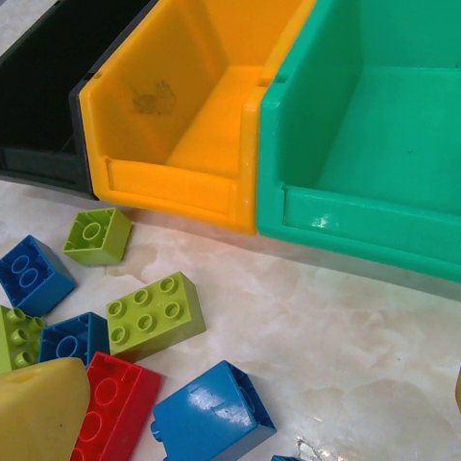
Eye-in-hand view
**Question:** If this photo were flipped left-to-right, would the loose blue brick at pixel (213, 418) appear to the right or left of the red brick at pixel (112, 408)?
**Answer:** left

**Question:** In a mirror-image copy of this picture, where would the loose blue brick at pixel (213, 418) be relative to the red brick at pixel (112, 408): right or left?
**Answer:** left

